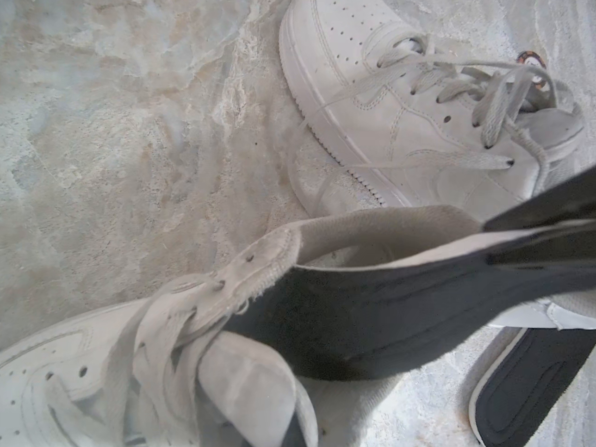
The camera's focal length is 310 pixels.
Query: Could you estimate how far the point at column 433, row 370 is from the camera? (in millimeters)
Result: 257 mm
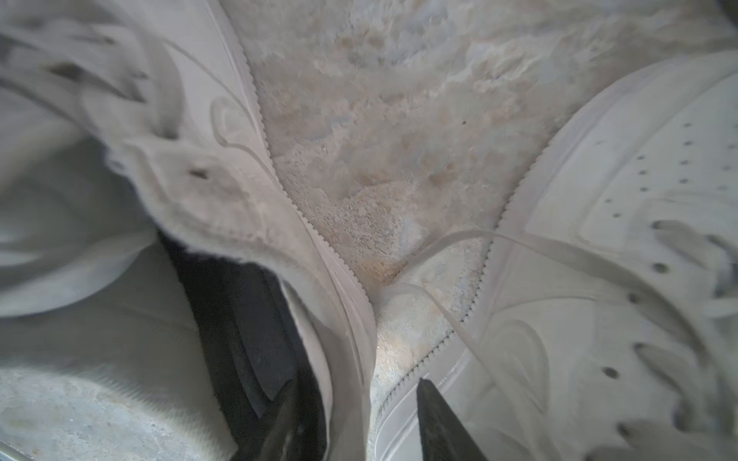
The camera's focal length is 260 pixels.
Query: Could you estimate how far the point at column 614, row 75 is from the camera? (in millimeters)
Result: 146 mm
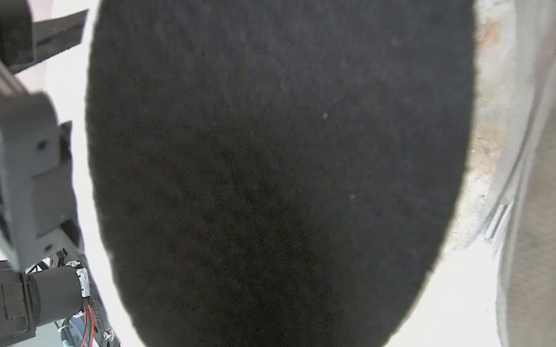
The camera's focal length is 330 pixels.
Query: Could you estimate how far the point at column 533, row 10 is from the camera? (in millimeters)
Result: 170 mm
